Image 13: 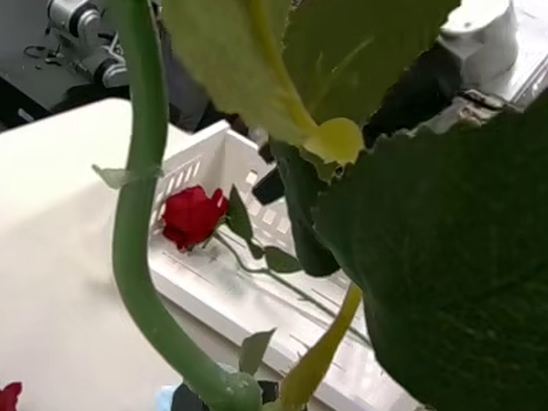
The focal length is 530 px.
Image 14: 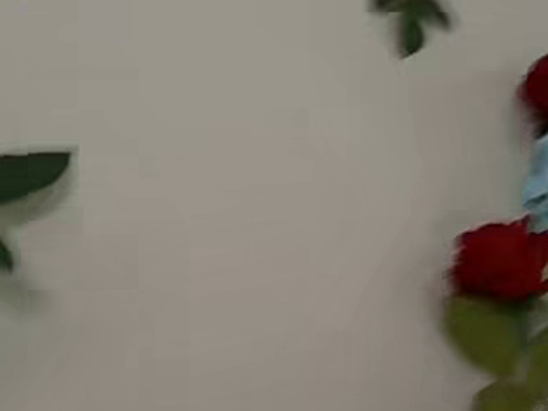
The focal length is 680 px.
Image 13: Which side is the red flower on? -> left
